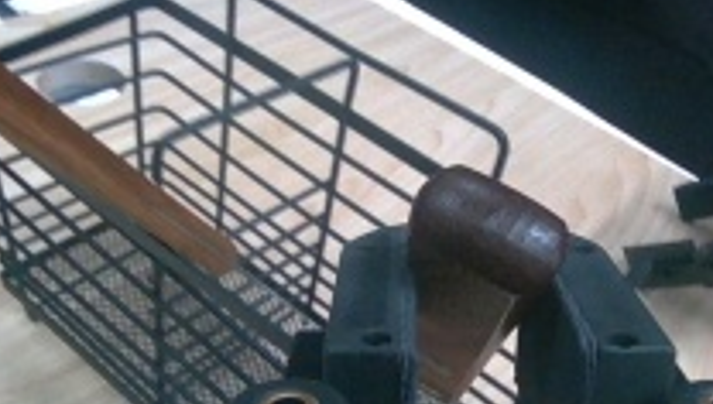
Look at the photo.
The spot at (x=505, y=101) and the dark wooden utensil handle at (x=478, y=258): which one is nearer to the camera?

The dark wooden utensil handle at (x=478, y=258) is closer to the camera.

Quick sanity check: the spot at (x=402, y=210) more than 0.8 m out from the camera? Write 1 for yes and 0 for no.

0

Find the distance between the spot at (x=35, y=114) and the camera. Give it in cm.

Depth: 13.3 cm.

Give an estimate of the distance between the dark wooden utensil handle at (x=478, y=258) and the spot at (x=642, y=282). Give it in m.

It's about 0.316 m.

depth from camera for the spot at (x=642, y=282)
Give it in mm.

376 mm or so.

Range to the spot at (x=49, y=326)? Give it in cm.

Maybe 31.2 cm.

